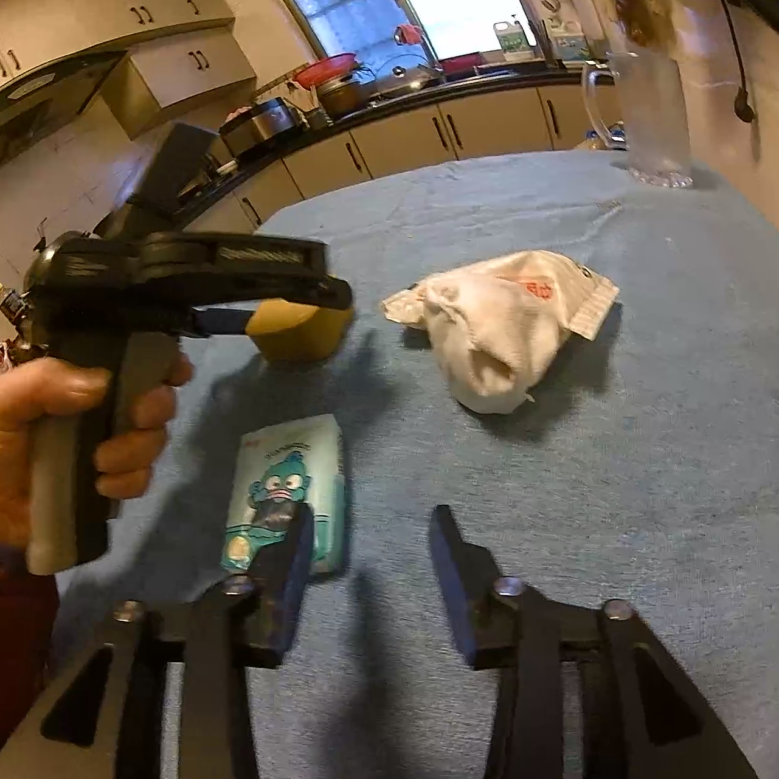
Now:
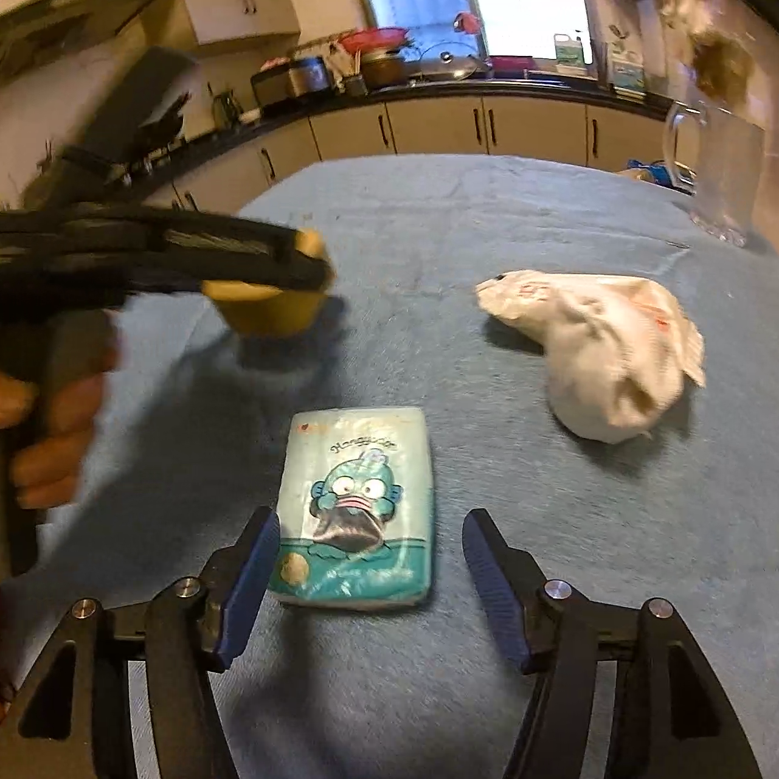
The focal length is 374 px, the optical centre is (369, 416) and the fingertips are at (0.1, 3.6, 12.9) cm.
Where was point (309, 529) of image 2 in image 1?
[249, 518]
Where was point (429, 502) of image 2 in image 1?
[336, 486]
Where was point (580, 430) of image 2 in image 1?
[473, 407]
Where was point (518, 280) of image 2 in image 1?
[420, 285]
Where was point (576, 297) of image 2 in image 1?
[436, 290]
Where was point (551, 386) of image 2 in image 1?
[443, 373]
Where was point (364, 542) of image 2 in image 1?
[286, 523]
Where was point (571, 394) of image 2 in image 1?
[451, 377]
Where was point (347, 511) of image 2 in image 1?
[275, 501]
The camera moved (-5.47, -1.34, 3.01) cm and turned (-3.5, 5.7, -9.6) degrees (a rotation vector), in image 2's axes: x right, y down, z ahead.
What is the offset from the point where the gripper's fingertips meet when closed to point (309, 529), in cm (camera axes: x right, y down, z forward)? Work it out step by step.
In image 1: (249, 518)
Lens distortion: too large to triangulate
Estimated depth ≈ 12.1 cm
Right of the camera ≈ -2.0 cm
Down from the camera ≈ 3.8 cm
From the fingertips = (right, down, depth) - fingertips = (-2.0, 3.8, 12.1) - (0.1, 3.6, 12.9) = (-2.1, 0.2, -0.8) cm
Would closing now pinch that exact spot? maybe
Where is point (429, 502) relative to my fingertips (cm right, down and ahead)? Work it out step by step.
In image 1: (336, 486)
Lens distortion: small
Corrected for the turn = (336, 486) rotated by (3.5, -5.7, 9.6) degrees = (289, 454)
Parallax in x = 289 - 429 = -140 px
Pixels from centre = 289 - 369 = -80 px
Depth = (focal length · move right - pixels from centre · move ahead) / parallax = (374 · (-5.47) - (-80) · 3.01) / (-140) = (-2045.78 - (-240.8)) / (-140) = -1804.98 / (-140) = 12.9 cm
Right of the camera = (x - centre x) · depth / focal length = (429 - 369) · 12.9 / 374 = 2.1 cm
Down from the camera = (y - centre y) · depth / focal length = (502 - 416) · 12.9 / 374 = 3.0 cm
From the fingertips = (right, down, depth) - fingertips = (2.1, 3.0, 12.9) - (0.1, 3.6, 12.9) = (2.0, -0.6, 0.0) cm
Would closing now pinch that exact spot? maybe
